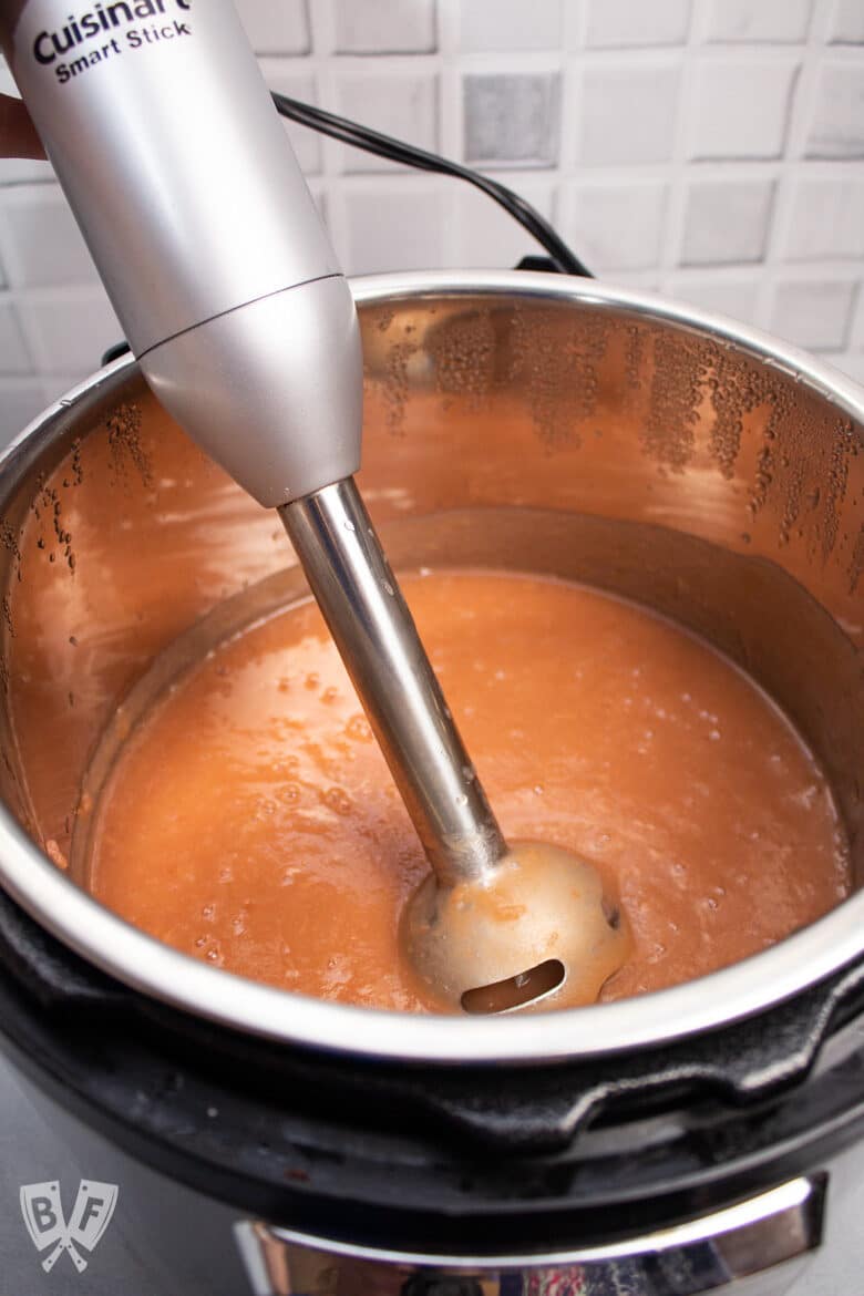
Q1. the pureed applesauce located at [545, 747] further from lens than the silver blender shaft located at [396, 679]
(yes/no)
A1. Yes

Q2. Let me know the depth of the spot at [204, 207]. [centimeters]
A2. Roughly 33.1 cm

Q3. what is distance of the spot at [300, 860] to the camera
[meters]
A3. Roughly 0.457 m

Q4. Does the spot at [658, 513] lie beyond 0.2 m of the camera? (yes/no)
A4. Yes

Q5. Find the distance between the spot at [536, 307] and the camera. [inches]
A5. Roughly 18.8 in

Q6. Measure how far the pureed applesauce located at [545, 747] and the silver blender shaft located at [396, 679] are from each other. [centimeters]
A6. Roughly 11.9 cm

